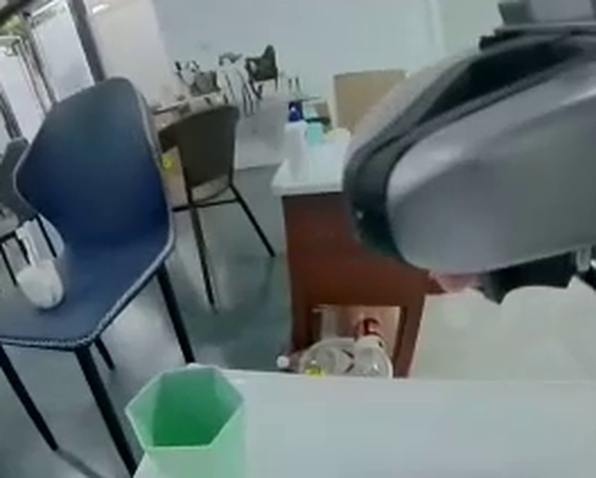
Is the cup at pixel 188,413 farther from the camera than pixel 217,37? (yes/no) No
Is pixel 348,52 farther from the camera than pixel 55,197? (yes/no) Yes
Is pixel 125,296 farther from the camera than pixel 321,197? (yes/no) No
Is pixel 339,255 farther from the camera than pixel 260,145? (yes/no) No
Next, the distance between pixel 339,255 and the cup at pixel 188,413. The distance is about 77.5 centimetres.
